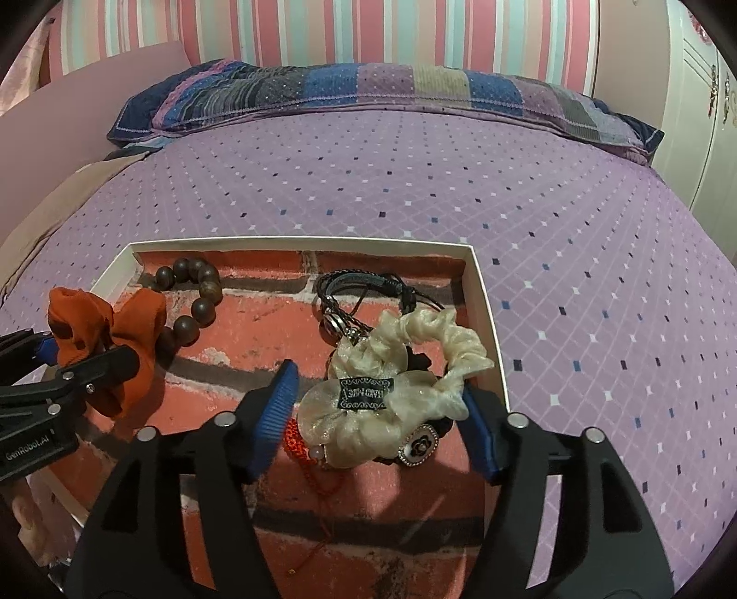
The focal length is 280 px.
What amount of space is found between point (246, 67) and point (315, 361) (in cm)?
149.2

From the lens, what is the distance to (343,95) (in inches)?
26.24

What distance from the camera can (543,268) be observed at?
22.2cm

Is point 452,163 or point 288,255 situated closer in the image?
point 288,255

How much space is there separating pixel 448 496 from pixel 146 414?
7.49 inches

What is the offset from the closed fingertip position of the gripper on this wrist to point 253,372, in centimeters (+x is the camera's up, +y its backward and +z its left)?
(-1.3, -3.3, 7.2)

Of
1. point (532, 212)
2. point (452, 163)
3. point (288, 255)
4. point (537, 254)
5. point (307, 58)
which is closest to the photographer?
point (288, 255)

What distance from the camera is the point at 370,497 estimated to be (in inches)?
4.44

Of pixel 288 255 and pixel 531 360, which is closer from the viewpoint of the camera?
pixel 531 360

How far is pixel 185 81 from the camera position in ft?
2.612

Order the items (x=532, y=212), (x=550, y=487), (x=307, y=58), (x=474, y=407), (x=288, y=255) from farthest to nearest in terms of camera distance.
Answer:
(x=307, y=58) > (x=532, y=212) > (x=288, y=255) > (x=550, y=487) > (x=474, y=407)

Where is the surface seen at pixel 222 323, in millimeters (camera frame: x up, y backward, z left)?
(-22, -188, 106)

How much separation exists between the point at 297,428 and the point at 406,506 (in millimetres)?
68

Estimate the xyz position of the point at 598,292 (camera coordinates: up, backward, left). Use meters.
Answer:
(0.001, -0.200, -0.213)

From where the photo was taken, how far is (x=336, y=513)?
0.107 meters

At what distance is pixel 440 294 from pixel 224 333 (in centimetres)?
15.8

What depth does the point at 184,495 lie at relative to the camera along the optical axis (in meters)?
0.103

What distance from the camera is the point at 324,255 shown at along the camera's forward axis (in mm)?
211

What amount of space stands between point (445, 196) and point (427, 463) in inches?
10.72

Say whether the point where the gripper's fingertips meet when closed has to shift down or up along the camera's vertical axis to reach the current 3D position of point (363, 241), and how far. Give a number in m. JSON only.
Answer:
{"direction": "up", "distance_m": 0.073}

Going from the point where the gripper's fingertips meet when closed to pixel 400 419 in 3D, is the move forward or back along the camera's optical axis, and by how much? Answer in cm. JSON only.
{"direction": "back", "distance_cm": 2.6}

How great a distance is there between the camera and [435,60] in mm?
991

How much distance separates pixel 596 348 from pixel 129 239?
1.758ft

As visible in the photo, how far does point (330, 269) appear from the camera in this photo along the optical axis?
217 mm

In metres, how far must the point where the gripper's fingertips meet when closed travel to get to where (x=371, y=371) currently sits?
0.003

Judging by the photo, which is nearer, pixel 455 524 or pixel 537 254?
pixel 455 524

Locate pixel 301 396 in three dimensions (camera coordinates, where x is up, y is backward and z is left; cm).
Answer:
(-5.9, -15.3, 3.8)
